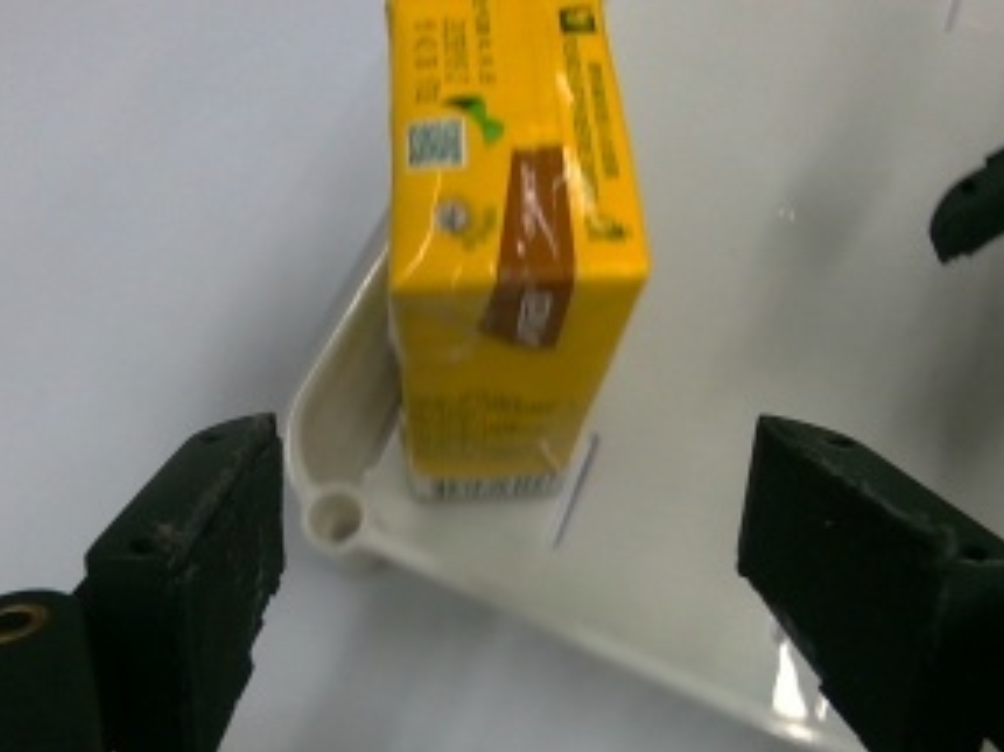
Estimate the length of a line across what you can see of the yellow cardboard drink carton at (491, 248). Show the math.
Real span ≈ 3.9 cm
Edges: (393, 248), (645, 248)
Span in pixels = 645 − 393 = 252 px
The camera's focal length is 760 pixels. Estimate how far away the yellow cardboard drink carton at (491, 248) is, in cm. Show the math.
Depth = focal length × real span / span in pixels = 760 × 3.9 / 252 = 11.8 cm
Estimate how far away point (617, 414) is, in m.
0.23
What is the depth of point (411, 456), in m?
0.18
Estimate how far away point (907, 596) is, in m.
0.07
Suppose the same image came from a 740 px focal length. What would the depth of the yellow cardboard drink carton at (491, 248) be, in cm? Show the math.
Depth = focal length × real span / span in pixels = 740 × 3.9 / 252 = 11.5 cm
